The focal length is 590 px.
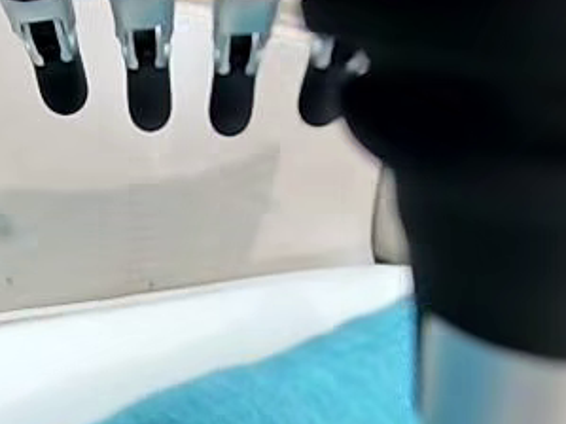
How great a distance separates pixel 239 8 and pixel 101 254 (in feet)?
0.780

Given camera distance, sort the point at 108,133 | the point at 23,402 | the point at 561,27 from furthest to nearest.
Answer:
1. the point at 108,133
2. the point at 23,402
3. the point at 561,27

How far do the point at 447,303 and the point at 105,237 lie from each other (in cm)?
30.2

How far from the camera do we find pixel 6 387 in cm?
26.3

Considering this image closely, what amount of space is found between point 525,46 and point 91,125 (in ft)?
0.988

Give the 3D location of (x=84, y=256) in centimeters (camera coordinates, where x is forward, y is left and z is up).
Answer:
(33.5, 11.6, -2.6)

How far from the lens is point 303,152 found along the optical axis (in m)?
0.449

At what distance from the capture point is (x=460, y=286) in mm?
65

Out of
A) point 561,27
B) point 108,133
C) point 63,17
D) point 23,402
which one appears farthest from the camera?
point 108,133

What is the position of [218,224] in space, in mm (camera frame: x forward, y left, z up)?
(405, 45, -9)

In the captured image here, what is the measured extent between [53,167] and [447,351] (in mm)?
284

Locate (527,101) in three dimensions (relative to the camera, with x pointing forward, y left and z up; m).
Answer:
(0.054, -0.021, 0.010)

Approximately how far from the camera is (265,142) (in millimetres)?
420

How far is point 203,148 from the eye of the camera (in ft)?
1.253

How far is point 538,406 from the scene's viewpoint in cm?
6.7

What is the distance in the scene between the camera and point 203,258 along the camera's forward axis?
40.0cm

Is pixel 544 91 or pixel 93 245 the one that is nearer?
pixel 544 91

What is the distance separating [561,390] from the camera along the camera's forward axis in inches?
2.57

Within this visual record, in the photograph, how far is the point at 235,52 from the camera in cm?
15.7

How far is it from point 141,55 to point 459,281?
0.140 metres

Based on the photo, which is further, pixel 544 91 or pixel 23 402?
pixel 23 402

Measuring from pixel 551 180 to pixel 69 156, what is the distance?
0.298 meters

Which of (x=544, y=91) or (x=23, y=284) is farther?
(x=23, y=284)
